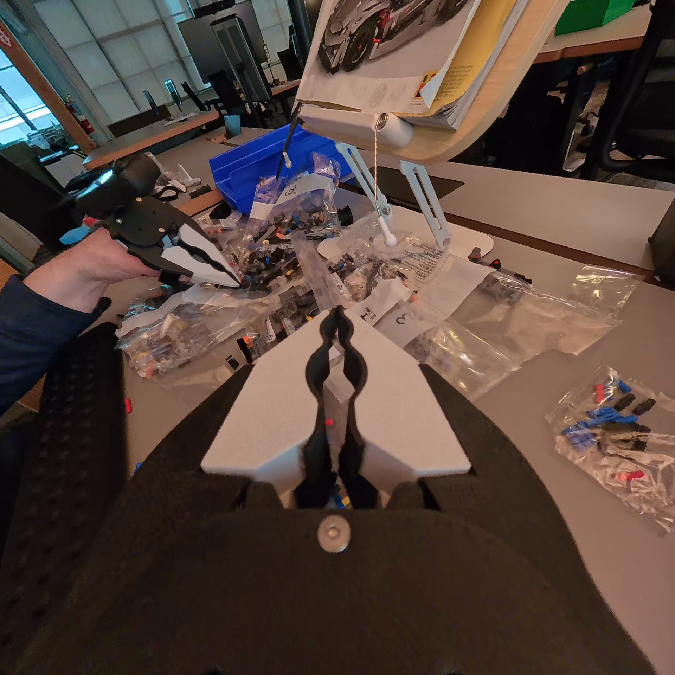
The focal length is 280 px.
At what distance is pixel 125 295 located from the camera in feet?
1.775

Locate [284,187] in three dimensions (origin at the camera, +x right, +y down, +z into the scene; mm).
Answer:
(-108, -308, 583)

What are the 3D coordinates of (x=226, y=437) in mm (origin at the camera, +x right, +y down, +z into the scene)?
(-27, 25, 70)

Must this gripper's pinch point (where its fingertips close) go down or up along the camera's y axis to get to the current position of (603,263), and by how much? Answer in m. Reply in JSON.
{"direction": "up", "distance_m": 0.064}

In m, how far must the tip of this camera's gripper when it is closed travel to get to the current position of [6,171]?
1.971

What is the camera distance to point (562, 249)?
0.329 meters

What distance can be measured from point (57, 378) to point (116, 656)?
0.484 meters

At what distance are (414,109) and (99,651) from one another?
27.6cm

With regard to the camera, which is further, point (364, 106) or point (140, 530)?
point (364, 106)

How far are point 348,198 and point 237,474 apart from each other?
607 mm

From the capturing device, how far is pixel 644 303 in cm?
25.7

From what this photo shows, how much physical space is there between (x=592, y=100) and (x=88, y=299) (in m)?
3.032

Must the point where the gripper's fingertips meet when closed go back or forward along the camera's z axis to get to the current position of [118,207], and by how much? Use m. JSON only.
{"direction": "forward", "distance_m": 0.154}

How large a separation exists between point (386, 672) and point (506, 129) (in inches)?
87.60

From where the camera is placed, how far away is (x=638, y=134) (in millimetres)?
850

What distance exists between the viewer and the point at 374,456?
0.069 meters

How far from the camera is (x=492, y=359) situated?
0.259 metres

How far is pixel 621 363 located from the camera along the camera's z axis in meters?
0.227

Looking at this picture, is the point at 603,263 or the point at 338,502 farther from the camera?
the point at 603,263

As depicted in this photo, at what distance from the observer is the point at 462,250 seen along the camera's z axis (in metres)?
0.372

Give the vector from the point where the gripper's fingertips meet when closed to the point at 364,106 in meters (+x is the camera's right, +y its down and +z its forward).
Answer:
(0.024, -0.192, 0.101)

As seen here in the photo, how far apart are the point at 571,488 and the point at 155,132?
232.0 cm

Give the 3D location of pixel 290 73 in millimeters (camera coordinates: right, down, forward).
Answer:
(-821, -4589, 4919)

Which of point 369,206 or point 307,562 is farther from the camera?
point 369,206

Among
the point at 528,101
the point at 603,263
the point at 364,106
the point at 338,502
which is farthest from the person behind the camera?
the point at 528,101

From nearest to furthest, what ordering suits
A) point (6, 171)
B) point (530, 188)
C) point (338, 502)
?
point (338, 502)
point (530, 188)
point (6, 171)

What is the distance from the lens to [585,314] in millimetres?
262
